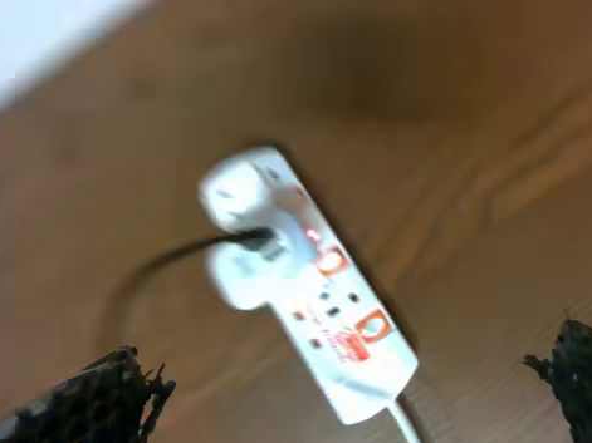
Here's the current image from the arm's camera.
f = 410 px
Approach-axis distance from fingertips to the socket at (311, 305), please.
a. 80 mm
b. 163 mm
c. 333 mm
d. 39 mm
b
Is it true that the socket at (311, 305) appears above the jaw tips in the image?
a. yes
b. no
a
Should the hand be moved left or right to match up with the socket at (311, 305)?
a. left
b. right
a
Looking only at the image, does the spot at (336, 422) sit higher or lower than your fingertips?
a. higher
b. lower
b
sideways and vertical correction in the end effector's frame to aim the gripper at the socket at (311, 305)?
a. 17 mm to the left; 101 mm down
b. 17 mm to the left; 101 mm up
a
